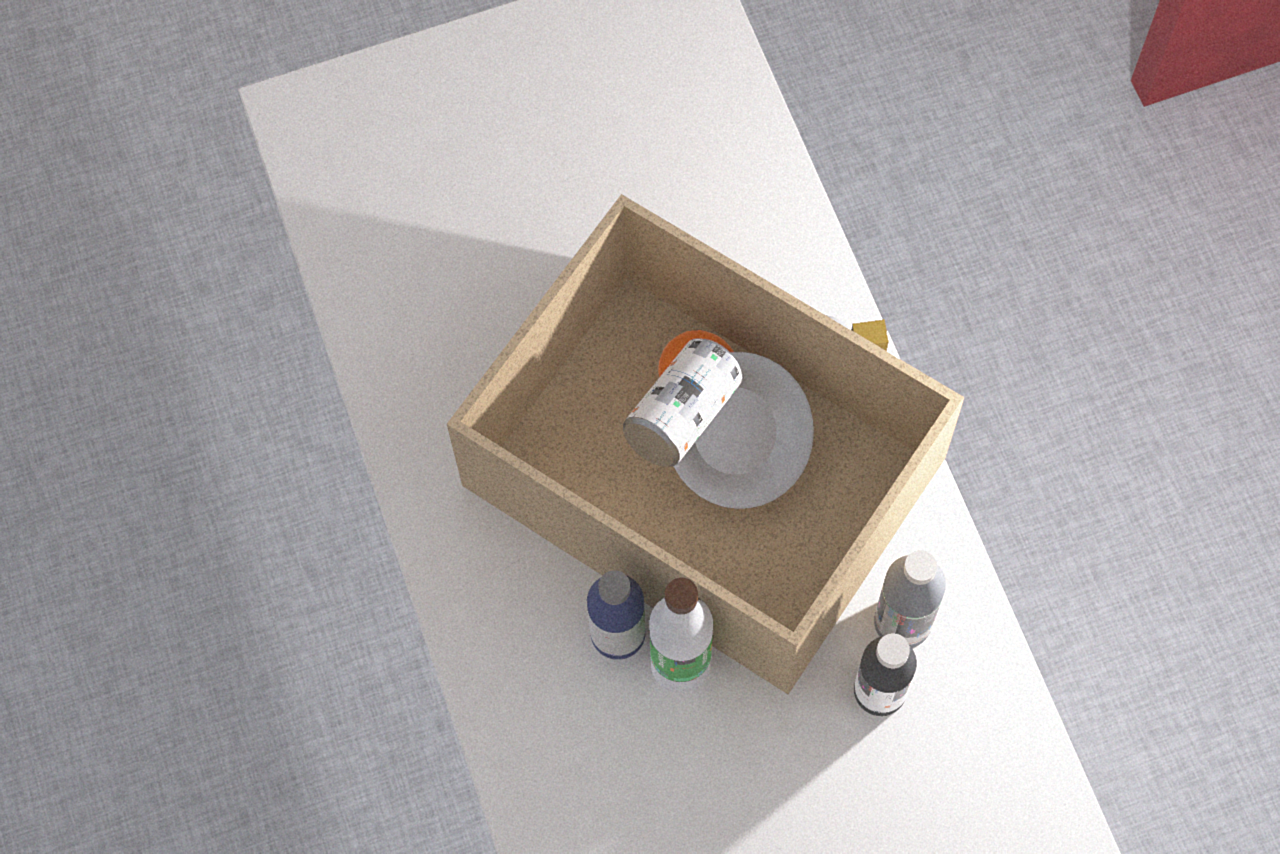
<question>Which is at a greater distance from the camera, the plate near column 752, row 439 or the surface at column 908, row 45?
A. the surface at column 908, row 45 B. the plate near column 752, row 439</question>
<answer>A</answer>
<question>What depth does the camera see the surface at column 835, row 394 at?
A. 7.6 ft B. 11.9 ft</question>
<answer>A</answer>
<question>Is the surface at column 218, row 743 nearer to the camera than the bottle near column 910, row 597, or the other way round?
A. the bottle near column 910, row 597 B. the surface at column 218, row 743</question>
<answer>A</answer>
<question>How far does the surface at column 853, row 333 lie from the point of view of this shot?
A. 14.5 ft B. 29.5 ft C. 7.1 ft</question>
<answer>C</answer>
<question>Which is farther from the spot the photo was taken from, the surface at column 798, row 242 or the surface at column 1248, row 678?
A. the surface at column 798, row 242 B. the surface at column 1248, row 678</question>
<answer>B</answer>
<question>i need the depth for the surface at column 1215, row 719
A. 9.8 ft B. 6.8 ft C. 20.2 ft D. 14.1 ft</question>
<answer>A</answer>
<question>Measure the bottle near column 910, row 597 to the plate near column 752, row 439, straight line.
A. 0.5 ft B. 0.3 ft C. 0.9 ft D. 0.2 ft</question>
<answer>C</answer>
